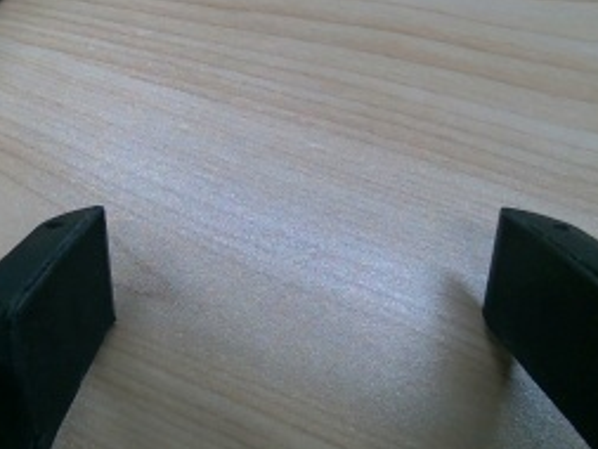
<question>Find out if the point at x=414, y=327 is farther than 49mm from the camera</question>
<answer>yes</answer>
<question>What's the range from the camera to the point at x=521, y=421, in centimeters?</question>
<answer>Close to 9.7cm.</answer>
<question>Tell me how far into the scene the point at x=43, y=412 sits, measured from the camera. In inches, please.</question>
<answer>I'd say 2.5in.</answer>
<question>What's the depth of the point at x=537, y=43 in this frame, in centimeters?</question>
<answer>Approximately 14.3cm.</answer>
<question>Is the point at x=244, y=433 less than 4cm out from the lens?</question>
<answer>no</answer>
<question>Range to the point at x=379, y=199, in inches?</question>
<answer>4.6in, roughly.</answer>
